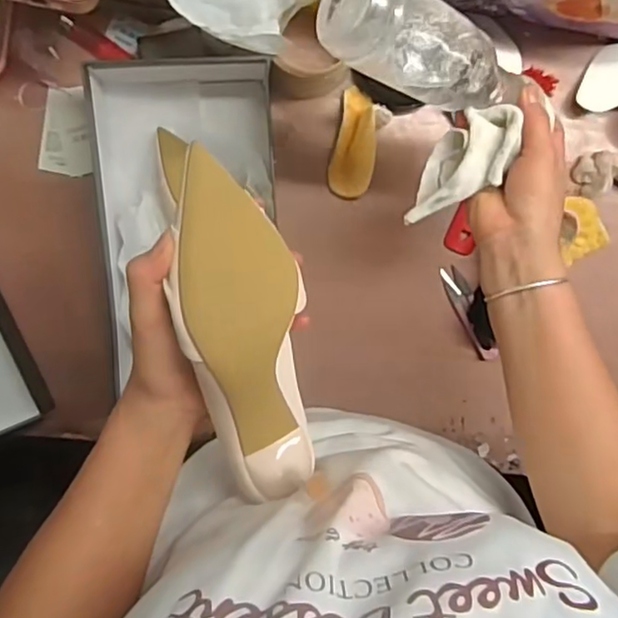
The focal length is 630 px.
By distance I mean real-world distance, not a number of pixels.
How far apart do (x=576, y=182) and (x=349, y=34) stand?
0.349 metres

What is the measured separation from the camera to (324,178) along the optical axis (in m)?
0.632

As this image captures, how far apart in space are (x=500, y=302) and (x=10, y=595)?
36.4 cm

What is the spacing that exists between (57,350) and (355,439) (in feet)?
1.072

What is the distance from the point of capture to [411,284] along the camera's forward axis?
25.76 inches

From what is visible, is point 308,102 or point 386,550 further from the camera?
point 308,102

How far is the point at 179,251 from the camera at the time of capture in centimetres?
35.3

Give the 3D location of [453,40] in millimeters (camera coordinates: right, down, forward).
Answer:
(95, -176, 411)

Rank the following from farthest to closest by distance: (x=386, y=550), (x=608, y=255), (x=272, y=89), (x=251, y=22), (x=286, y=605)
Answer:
(x=608, y=255), (x=272, y=89), (x=251, y=22), (x=386, y=550), (x=286, y=605)

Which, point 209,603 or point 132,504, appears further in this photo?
point 132,504

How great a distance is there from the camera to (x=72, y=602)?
0.361m

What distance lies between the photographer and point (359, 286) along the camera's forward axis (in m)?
0.661

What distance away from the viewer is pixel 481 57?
414 millimetres

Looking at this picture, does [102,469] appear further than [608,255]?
No

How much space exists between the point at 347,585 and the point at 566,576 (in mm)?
100

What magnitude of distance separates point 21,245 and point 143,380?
316 millimetres

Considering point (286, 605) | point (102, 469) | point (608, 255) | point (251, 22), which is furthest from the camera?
point (608, 255)

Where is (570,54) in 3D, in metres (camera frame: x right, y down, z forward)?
(0.260, -0.253, 0.625)

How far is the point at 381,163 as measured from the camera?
0.623 metres

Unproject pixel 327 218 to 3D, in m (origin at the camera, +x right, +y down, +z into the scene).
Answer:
(0.019, -0.092, 0.643)

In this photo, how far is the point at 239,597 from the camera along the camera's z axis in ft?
0.920

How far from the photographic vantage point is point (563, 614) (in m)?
0.265

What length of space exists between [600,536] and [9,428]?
51.3 centimetres
